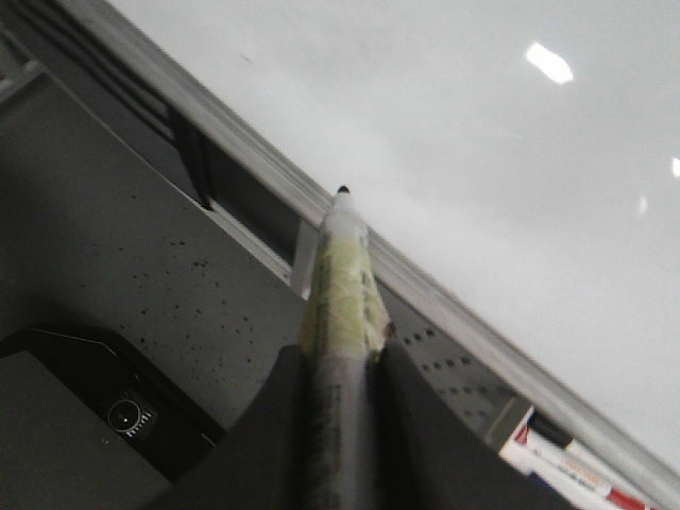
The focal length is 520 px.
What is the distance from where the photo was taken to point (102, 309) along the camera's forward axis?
103.2 centimetres

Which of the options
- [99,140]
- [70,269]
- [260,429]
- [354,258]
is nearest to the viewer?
[260,429]

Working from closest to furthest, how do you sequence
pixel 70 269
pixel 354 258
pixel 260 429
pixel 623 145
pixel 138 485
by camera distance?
pixel 260 429 < pixel 354 258 < pixel 623 145 < pixel 138 485 < pixel 70 269

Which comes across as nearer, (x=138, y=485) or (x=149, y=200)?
(x=138, y=485)

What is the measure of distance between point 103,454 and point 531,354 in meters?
0.69

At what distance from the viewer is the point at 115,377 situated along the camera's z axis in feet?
2.86

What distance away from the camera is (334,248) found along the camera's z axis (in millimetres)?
141

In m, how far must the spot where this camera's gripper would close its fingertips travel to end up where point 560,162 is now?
0.14

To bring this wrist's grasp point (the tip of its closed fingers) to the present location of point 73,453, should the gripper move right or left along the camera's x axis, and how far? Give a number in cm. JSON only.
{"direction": "left", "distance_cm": 35.4}

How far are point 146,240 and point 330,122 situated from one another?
3.052 ft

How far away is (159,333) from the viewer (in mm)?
1034

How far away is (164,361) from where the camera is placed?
1020 millimetres

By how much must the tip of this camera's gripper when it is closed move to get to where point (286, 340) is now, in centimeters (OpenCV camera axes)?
(-11.9, 16.6, 94.8)

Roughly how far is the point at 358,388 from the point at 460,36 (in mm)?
159

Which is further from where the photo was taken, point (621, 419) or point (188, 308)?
point (188, 308)

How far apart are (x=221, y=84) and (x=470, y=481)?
0.782 ft

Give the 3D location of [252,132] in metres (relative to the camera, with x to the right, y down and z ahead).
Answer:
(-0.047, -0.057, 0.265)

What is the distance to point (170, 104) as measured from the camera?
276mm

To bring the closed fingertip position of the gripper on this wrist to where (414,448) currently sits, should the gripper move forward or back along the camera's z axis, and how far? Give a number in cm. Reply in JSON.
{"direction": "back", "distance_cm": 4.2}

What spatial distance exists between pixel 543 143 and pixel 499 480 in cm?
17.0

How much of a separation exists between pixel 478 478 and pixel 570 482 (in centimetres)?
38.6

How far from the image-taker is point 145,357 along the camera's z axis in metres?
1.01

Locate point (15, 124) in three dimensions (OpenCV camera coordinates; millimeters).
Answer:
(-695, -251, 1108)

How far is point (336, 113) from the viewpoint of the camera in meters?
0.24

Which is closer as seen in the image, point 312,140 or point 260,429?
point 260,429

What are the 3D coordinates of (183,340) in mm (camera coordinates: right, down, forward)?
(-319, 192, 1036)

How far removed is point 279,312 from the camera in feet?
3.54
